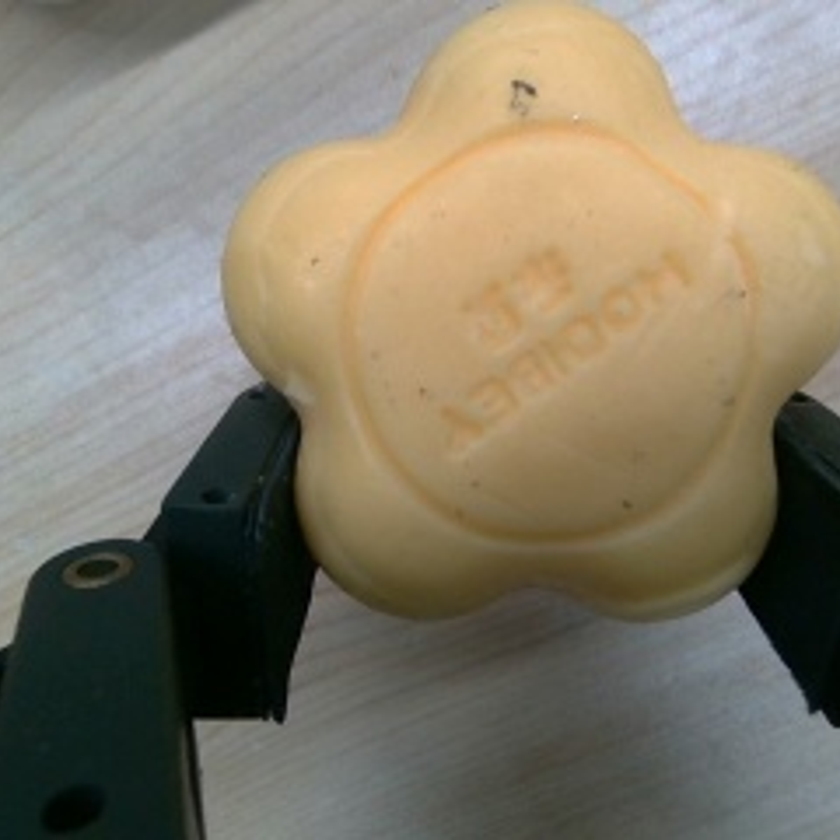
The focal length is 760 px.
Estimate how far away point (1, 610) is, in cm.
14.1
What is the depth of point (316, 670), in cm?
13.6
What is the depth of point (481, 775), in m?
0.135
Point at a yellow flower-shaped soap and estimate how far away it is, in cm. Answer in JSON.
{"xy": [540, 285], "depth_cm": 6.4}
